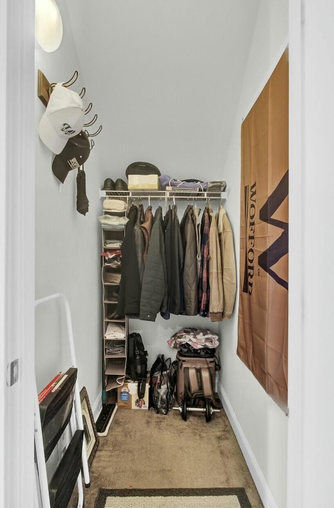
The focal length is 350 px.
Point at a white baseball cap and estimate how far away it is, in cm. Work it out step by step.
Position in the image: (61, 118)
Opposite edges: (51, 151), (69, 89)
Span in the image = sqrt((69 - 51)**2 + (151 - 89)**2) = 65 px
Real span ~ 27.5 cm
Depth = focal length * real span / span in the image = 350 * 27.5 / 65 = 148.1 cm
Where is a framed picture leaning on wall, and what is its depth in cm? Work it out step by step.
Position in the image: (88, 426)
Opposite edges: (84, 386), (91, 462)
Span in the image = sqrt((91 - 84)**2 + (462 - 386)**2) = 76 px
Real span ~ 44.1 cm
Depth = focal length * real span / span in the image = 350 * 44.1 / 76 = 203.1 cm
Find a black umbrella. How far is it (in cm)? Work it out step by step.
Position in the image: (81, 192)
Opposite edges: (82, 165), (83, 214)
Span in the image = sqrt((83 - 82)**2 + (214 - 165)**2) = 49 px
Real span ~ 27.5 cm
Depth = focal length * real span / span in the image = 350 * 27.5 / 49 = 196.4 cm
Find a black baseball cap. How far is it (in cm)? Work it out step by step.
Position in the image: (71, 156)
Opposite edges: (56, 177), (86, 136)
Span in the image = sqrt((86 - 56)**2 + (177 - 136)**2) = 51 px
Real span ~ 25.6 cm
Depth = focal length * real span / span in the image = 350 * 25.6 / 51 = 175.7 cm
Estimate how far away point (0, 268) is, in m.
0.920
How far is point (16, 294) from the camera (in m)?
0.953
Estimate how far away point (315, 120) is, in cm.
92.9
